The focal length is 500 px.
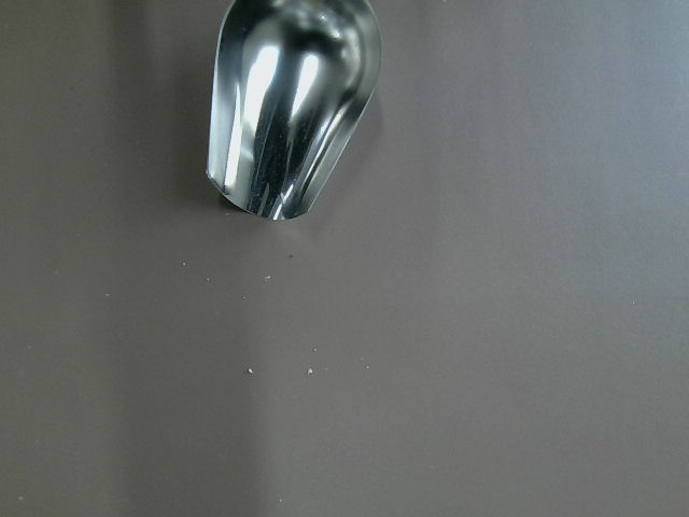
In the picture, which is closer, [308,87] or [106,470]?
[308,87]

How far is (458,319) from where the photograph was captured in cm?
33.1

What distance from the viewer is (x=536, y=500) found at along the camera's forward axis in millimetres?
331

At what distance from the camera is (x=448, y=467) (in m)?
0.330

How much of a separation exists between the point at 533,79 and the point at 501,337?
17.4 centimetres

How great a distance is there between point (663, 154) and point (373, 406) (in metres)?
0.258

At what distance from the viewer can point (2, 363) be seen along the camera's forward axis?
325 millimetres

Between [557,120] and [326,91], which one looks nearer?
[326,91]

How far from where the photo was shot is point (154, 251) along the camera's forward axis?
0.328m

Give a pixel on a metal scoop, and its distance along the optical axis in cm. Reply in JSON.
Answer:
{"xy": [290, 102], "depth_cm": 30.6}

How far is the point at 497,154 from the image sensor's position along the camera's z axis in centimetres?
33.2

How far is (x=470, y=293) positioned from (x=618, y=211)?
113mm

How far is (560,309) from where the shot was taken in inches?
13.06

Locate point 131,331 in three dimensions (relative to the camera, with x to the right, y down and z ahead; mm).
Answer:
(-140, 49, 327)

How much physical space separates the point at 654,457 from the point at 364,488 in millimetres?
195

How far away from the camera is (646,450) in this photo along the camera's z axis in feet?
1.090

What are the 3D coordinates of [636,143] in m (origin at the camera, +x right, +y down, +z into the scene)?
(0.195, -0.076, 0.334)
